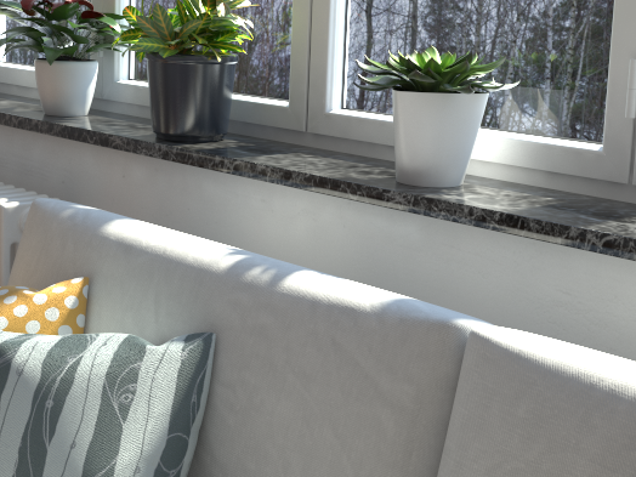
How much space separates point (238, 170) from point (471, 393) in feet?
2.84

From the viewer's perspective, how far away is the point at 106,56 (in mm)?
2745

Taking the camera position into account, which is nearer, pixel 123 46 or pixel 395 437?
pixel 395 437

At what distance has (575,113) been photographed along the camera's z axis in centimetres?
183

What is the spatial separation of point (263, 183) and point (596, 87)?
0.64 metres

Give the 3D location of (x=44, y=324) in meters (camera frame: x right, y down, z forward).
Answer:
(-0.44, 0.14, 1.77)

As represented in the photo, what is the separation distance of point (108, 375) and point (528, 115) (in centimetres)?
87

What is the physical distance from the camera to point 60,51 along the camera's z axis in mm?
2486

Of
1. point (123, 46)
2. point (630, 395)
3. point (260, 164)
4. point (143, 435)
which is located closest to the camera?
point (630, 395)

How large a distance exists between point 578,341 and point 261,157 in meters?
0.77

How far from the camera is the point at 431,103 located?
1.77 meters

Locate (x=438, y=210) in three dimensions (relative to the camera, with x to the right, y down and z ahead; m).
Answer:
(0.19, -0.04, 1.71)

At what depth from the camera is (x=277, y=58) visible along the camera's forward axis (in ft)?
7.71

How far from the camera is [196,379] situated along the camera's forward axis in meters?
1.54

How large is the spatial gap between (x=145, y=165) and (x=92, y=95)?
1.44 ft

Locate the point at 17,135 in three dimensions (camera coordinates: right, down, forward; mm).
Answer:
(-740, -256, 2675)

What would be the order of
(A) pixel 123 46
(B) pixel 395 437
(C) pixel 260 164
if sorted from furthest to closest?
1. (A) pixel 123 46
2. (C) pixel 260 164
3. (B) pixel 395 437

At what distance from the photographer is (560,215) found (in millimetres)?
1611

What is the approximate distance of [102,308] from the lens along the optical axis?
1.79 meters

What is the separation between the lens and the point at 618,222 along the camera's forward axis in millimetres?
1574

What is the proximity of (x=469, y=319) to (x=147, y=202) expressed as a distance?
3.59ft

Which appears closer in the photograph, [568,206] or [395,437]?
[395,437]

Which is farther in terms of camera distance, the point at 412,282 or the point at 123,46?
the point at 123,46
